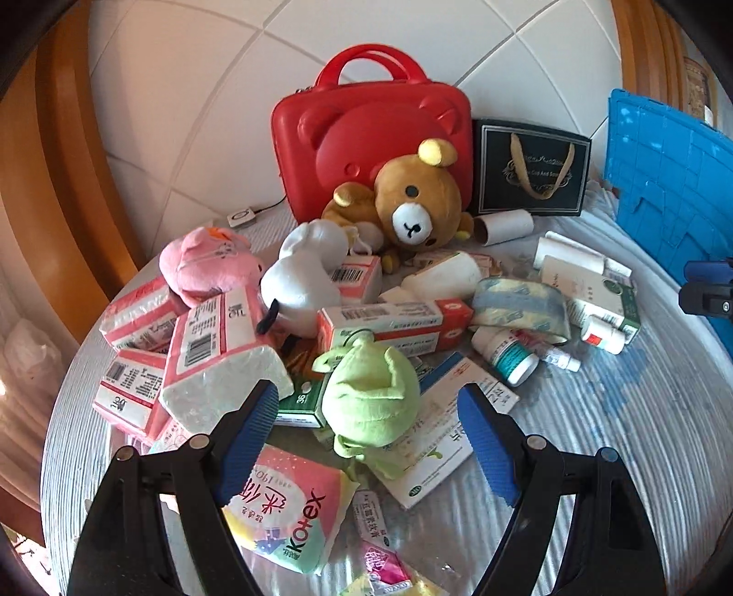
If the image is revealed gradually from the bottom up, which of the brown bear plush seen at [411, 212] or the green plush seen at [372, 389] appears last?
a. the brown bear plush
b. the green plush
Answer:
a. the brown bear plush
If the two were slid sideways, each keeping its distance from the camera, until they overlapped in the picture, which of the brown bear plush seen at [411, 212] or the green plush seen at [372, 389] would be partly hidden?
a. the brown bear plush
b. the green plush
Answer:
a. the brown bear plush
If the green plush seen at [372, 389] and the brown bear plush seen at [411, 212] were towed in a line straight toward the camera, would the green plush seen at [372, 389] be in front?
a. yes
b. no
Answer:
a. yes
